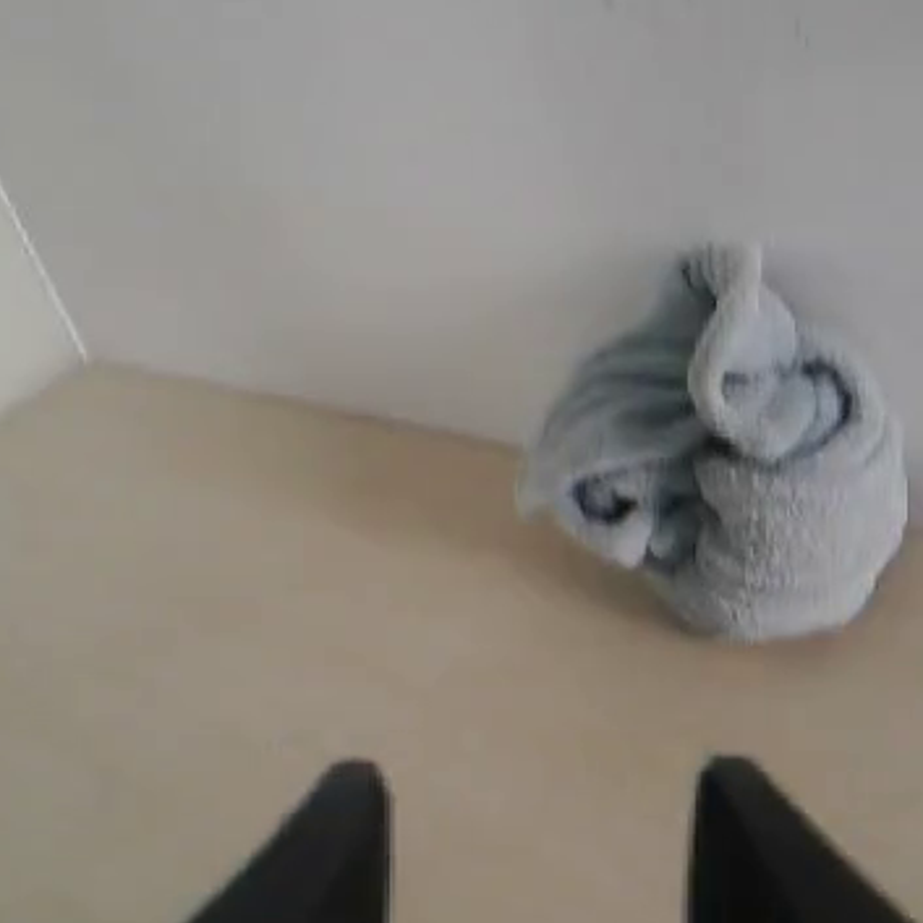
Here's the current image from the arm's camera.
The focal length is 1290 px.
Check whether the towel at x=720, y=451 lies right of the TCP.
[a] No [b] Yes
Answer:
[b]
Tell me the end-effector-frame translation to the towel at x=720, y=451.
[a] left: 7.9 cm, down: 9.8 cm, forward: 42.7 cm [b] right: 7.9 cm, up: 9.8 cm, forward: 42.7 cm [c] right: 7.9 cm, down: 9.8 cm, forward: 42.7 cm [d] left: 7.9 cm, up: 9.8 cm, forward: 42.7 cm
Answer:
[c]
